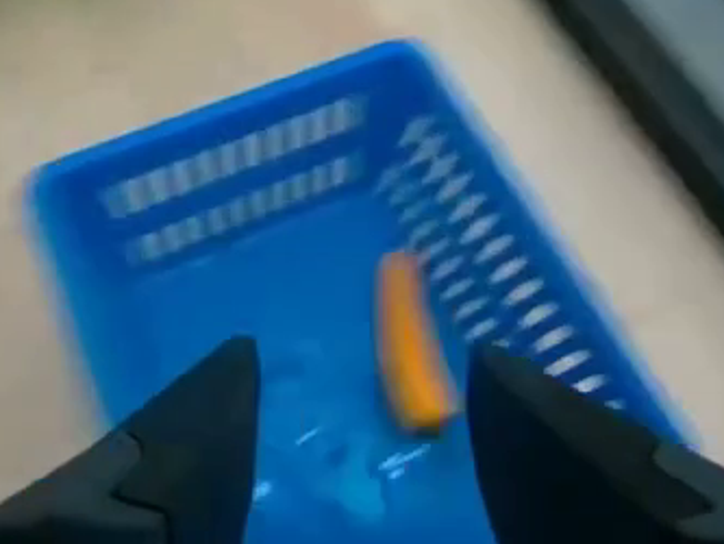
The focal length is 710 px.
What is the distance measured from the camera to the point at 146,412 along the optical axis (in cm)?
7.7

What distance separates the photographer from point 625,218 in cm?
25.1

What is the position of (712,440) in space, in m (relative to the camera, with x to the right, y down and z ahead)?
(0.104, 0.050, 0.223)

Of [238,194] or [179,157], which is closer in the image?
[179,157]

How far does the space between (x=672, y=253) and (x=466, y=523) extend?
11.7 cm

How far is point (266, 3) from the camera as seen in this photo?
26.8 cm

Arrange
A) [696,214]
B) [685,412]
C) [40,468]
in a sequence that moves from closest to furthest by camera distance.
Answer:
1. [40,468]
2. [685,412]
3. [696,214]

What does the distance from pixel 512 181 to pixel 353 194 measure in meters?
0.066

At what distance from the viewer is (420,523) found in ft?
0.656

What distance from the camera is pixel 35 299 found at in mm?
210

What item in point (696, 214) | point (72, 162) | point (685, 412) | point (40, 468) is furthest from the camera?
point (696, 214)

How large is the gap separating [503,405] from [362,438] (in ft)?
0.389

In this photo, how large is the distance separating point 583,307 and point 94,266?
126 millimetres

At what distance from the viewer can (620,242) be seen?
0.247 meters

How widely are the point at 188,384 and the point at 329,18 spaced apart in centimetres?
21.5

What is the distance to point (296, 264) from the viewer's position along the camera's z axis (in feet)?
0.734

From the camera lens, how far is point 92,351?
0.151 meters

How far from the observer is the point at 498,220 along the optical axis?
7.44 inches

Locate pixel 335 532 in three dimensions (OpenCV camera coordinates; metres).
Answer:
(-0.008, 0.071, 0.196)

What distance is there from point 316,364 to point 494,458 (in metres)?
0.121

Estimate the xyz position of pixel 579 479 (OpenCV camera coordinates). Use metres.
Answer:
(0.022, 0.021, 0.076)

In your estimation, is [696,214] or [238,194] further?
[696,214]

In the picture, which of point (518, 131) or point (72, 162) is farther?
point (518, 131)
